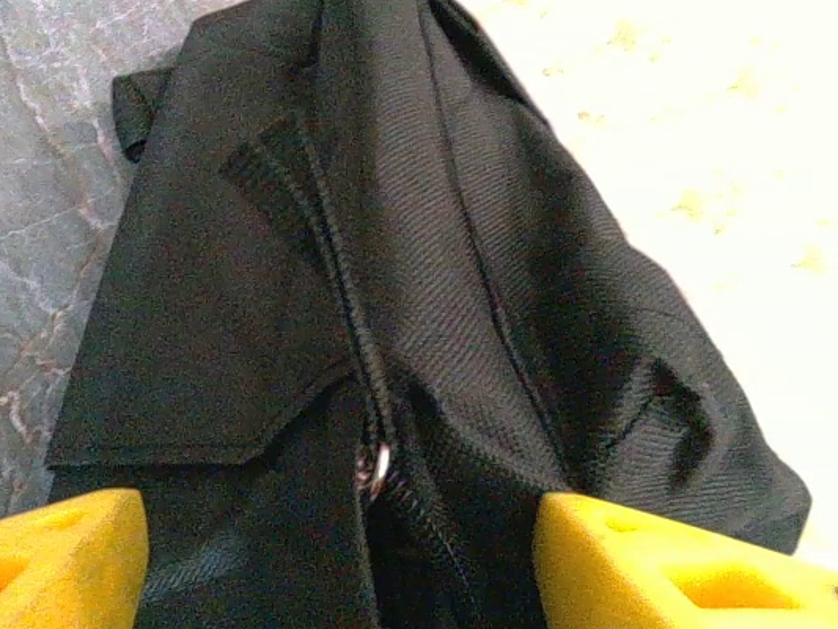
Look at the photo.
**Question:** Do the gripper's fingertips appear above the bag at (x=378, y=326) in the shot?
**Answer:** No.

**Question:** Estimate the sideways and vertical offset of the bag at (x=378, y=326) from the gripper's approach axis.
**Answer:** Right: 0.6 cm, up: 2.4 cm.

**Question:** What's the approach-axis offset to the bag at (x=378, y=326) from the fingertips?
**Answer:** Approx. 1.8 cm.

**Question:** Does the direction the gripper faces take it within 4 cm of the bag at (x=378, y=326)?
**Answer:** Yes.

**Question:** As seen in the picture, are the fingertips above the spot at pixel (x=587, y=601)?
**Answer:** Yes.

